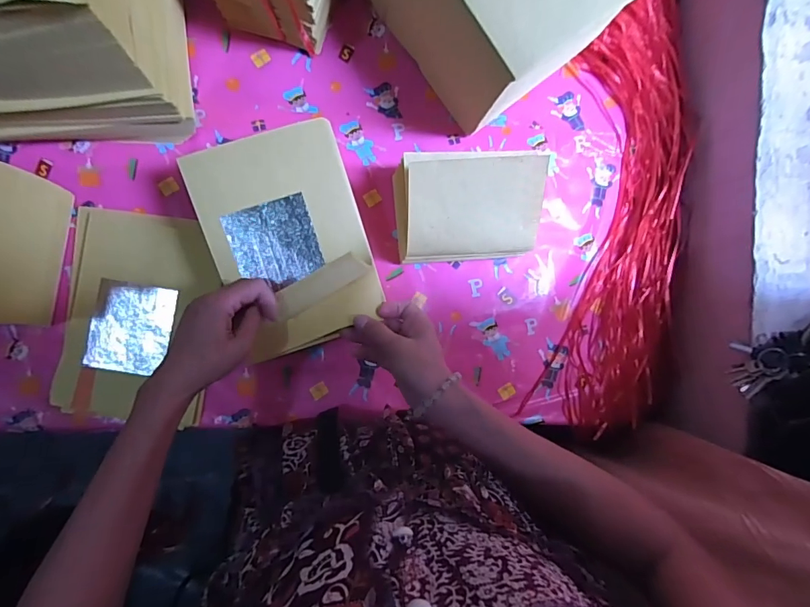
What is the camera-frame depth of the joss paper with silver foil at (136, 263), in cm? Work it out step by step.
Edge pixels: (154, 216), (121, 421)
Physical size parallel to the image plane: about 25.1 cm
Size in the image = sqrt((154 - 121)^2 + (421 - 216)^2) = 208 px
Focal length: about 440 px
Depth = focal length * physical size / size in the image = 440 * 25.1 / 208 = 53.1 cm
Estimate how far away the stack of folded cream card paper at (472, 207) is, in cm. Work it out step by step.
Edge pixels: (394, 204), (543, 204)
Physical size parallel to the image plane: about 18.0 cm
Size in the image = 543 - 394 = 149 px
Depth = focal length * physical size / size in the image = 440 * 18.0 / 149 = 53.2 cm
